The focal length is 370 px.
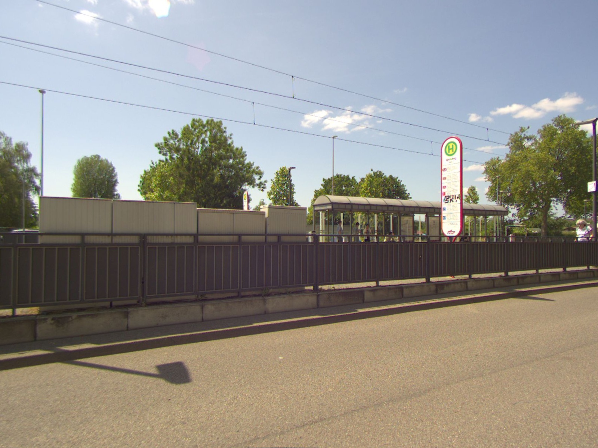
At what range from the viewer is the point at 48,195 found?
14.5 ft

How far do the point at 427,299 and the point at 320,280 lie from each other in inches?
86.1

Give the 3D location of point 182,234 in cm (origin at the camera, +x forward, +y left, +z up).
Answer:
(524, 169, -14)

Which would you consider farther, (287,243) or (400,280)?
(400,280)

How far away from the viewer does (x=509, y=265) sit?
31.3ft

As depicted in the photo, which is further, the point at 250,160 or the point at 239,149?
the point at 250,160

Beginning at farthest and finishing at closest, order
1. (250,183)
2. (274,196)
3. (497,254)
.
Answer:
1. (250,183)
2. (274,196)
3. (497,254)

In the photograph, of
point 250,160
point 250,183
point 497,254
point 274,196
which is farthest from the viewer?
point 250,160

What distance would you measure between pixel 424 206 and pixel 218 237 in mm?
20811

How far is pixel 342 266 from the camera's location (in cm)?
670

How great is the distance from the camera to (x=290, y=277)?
619cm

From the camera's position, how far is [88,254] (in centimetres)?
462

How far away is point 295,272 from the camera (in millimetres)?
6241

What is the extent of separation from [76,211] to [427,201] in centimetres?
2298

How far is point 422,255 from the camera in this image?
781cm

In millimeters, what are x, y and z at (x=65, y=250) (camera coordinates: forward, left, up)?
(4455, 2901, -315)

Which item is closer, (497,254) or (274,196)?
(497,254)

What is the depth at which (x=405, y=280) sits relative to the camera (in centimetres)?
779

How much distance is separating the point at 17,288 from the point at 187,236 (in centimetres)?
209

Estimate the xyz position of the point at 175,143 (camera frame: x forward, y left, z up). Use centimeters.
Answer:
(4842, 1654, 1034)

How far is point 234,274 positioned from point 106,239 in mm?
1863

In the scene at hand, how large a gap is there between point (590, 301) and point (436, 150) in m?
4.37

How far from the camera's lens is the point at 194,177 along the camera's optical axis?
47.7m
